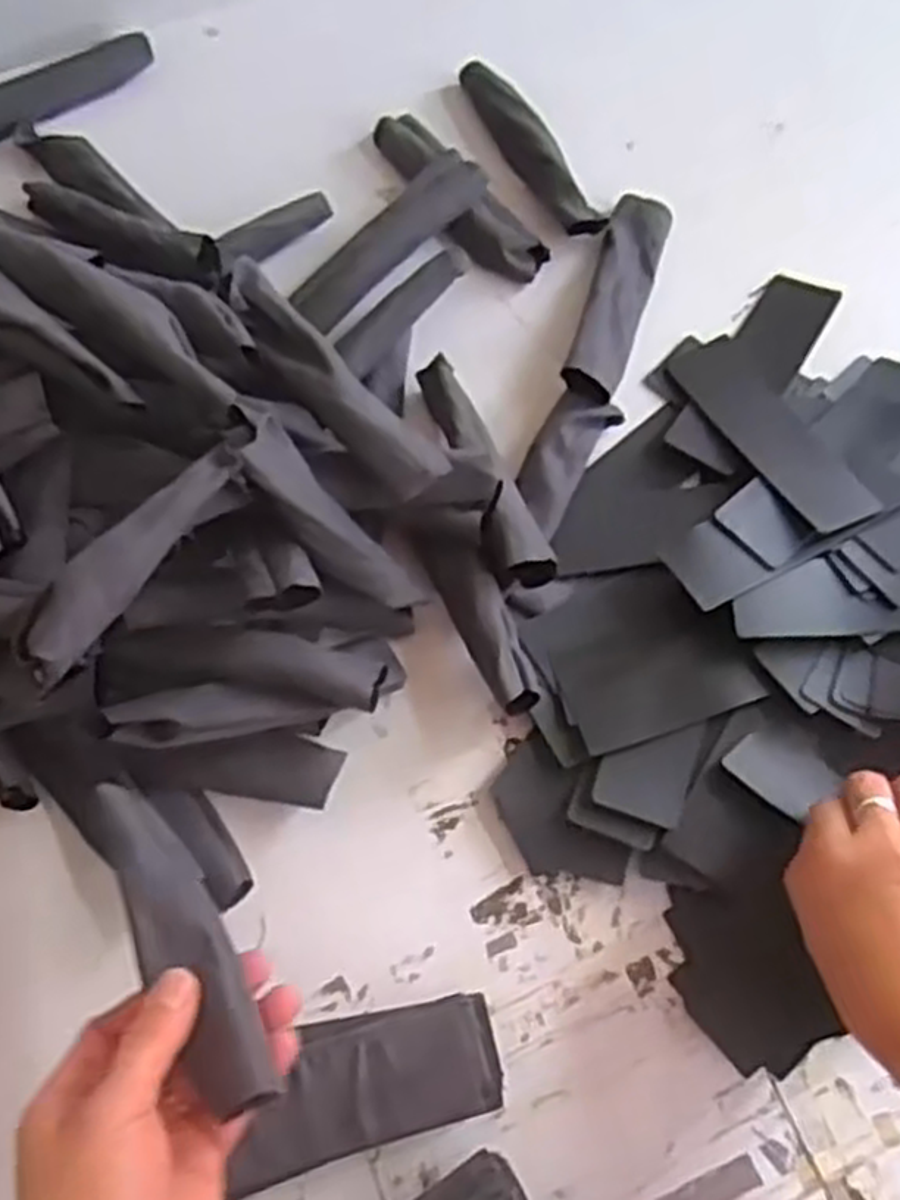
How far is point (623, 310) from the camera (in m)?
0.645
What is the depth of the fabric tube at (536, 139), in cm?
69.2
